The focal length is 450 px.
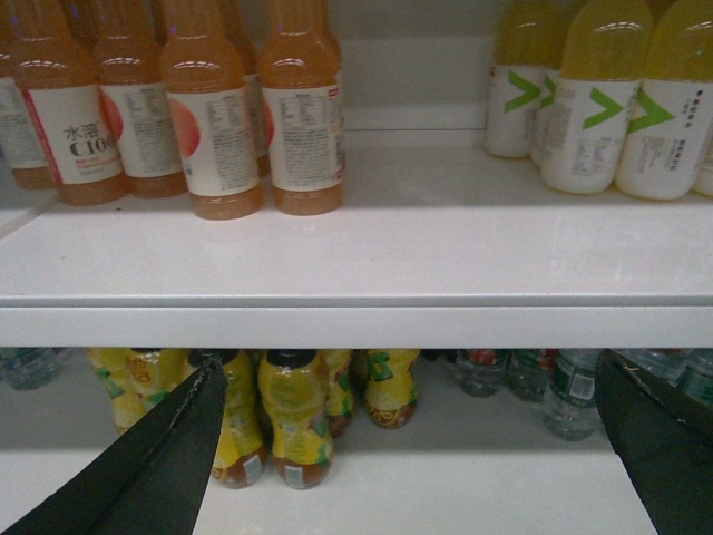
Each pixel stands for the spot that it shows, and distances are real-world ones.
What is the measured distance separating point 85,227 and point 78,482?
37.8 cm

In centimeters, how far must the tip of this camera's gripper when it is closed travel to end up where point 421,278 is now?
20.6

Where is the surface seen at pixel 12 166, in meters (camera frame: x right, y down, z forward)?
(-0.350, -0.112, 0.440)

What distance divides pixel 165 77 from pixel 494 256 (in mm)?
283

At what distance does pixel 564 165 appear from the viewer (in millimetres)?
407

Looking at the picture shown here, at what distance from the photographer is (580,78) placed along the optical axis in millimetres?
369

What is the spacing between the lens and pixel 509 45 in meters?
0.457

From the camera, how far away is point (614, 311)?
0.280m

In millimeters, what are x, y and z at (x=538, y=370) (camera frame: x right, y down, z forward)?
(217, 116, 562)

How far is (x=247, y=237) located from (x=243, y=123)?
9.4 centimetres

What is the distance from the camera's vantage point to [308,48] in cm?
33.3

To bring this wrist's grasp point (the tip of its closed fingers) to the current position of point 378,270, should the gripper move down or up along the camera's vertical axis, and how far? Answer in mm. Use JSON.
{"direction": "up", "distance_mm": 29}

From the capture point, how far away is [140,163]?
0.413m

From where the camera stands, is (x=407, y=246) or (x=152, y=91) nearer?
(x=407, y=246)

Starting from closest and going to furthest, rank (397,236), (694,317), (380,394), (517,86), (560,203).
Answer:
(694,317) → (397,236) → (560,203) → (517,86) → (380,394)

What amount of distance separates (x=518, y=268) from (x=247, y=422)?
0.309 meters

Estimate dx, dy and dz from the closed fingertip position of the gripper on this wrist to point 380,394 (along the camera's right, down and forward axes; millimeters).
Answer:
(8, 113, 427)

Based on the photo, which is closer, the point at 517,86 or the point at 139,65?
the point at 139,65

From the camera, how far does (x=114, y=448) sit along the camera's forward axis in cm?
7.1

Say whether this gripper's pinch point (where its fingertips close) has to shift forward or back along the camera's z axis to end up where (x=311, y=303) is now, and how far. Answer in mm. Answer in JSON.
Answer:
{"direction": "forward", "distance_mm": 188}

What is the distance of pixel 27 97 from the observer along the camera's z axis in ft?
1.212

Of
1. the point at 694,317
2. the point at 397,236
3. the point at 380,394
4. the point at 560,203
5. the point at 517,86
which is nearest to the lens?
the point at 694,317

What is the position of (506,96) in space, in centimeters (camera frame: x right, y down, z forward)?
(15.1, -19.7, 47.9)

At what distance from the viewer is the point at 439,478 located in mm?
502

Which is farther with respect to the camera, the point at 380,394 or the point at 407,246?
the point at 380,394

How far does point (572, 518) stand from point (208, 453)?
19.48 inches

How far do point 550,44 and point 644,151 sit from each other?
14.6 centimetres
